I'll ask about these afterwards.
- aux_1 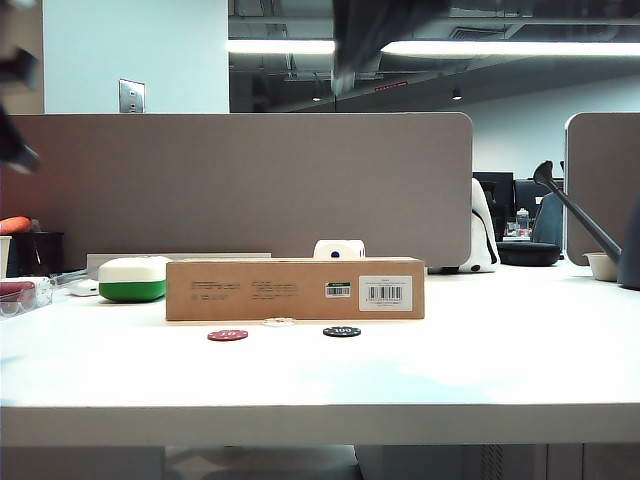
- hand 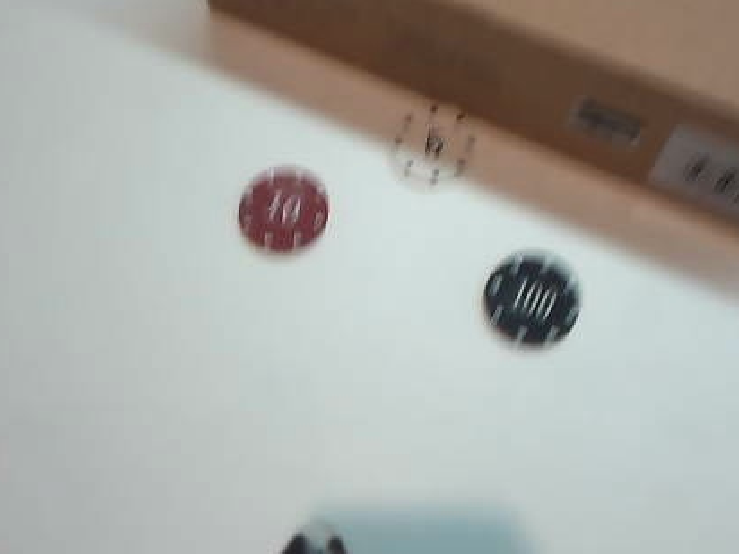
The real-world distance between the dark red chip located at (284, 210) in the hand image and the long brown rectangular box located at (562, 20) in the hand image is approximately 13.7 cm.
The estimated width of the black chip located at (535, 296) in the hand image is 3.9 cm.
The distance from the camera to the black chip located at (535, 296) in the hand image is 33.0 cm.
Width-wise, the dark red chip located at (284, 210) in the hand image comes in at 3.9 cm.
